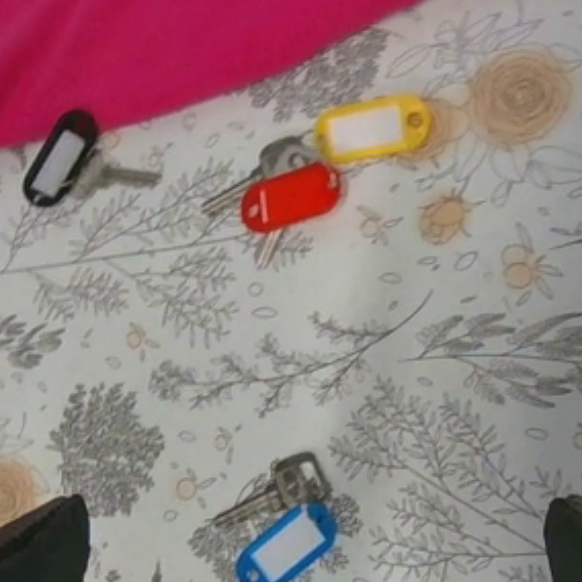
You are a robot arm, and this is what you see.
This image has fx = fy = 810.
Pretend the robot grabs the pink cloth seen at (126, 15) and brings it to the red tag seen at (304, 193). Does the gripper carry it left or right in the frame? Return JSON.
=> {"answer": "right"}
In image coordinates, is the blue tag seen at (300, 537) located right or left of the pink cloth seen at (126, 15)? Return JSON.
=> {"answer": "right"}
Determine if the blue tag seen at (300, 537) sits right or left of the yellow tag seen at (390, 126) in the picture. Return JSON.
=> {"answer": "left"}
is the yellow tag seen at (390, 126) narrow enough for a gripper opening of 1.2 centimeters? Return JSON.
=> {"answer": false}
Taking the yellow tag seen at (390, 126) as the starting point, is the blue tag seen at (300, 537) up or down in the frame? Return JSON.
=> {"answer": "down"}
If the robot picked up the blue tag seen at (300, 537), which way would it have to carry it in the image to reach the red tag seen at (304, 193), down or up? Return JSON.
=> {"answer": "up"}
